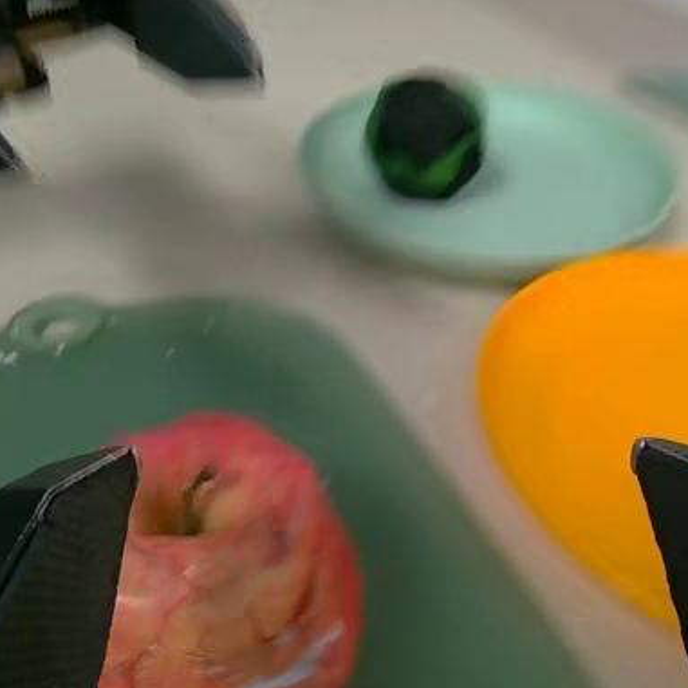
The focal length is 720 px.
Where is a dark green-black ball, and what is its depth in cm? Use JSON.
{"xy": [425, 125], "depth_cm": 34.7}
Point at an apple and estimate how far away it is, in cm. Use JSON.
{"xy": [235, 627], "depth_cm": 14.0}
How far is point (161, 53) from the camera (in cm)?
21.0
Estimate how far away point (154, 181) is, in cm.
38.2
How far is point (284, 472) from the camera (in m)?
0.154
